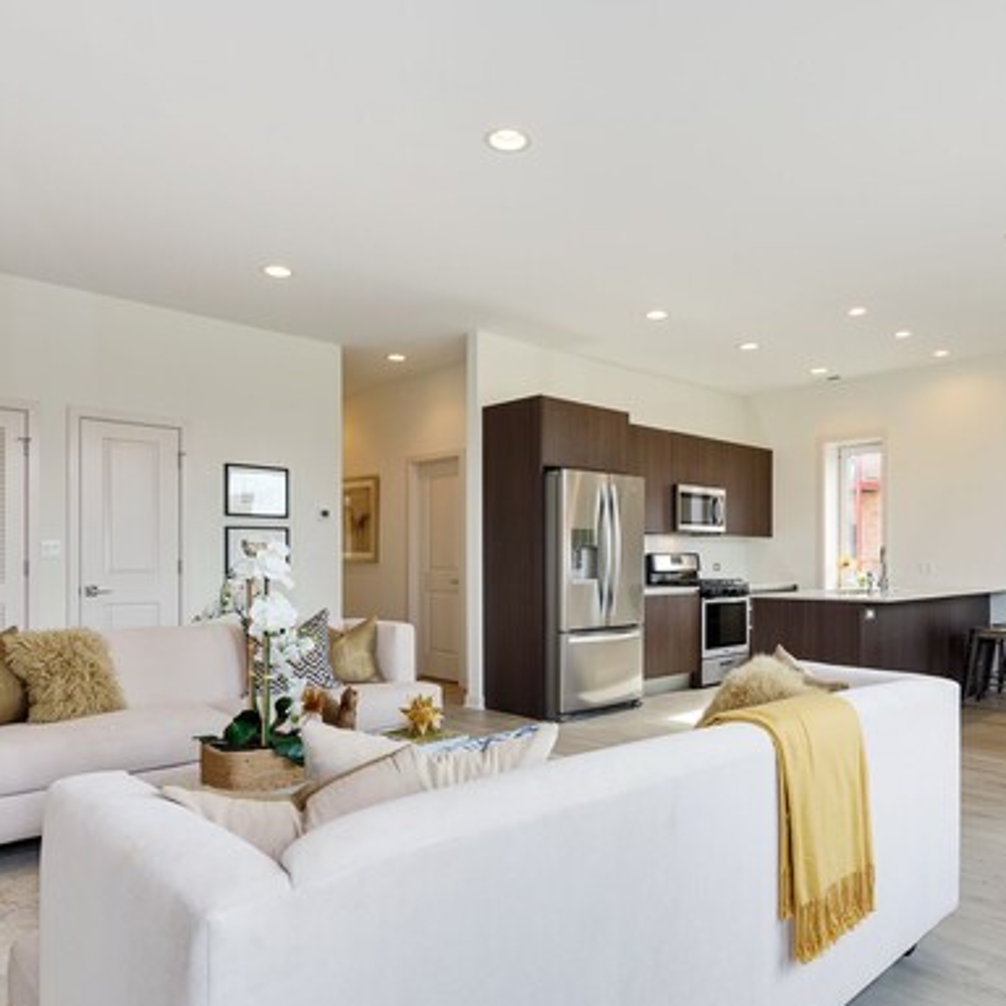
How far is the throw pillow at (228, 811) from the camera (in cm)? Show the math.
Endpoints: (163, 786), (283, 856)
True size ≈ 20.4 cm
Apparent size = √((283 - 163)² + (856 - 786)²) = 139 px
Focal length ≈ 810 px
Distance from the camera = focal length · true size / apparent size = 810 · 20.4 / 139 = 118.9 cm
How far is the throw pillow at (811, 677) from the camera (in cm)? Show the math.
Endpoints: (773, 649), (846, 690)
True size ≈ 23.9 cm
Apparent size = √((846 - 773)² + (690 - 649)²) = 84 px
Distance from the camera = focal length · true size / apparent size = 810 · 23.9 / 84 = 230.5 cm
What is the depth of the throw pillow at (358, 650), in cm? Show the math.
Endpoints: (356, 619), (356, 684)
True size ≈ 34.1 cm
Apparent size = 684 - 619 = 65 px
Distance from the camera = focal length · true size / apparent size = 810 · 34.1 / 65 = 424.9 cm
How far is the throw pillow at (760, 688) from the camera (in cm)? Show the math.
Endpoints: (697, 723), (810, 688)
True size ≈ 30.5 cm
Apparent size = √((810 - 697)² + (723 - 688)²) = 118 px
Distance from the camera = focal length · true size / apparent size = 810 · 30.5 / 118 = 209.4 cm
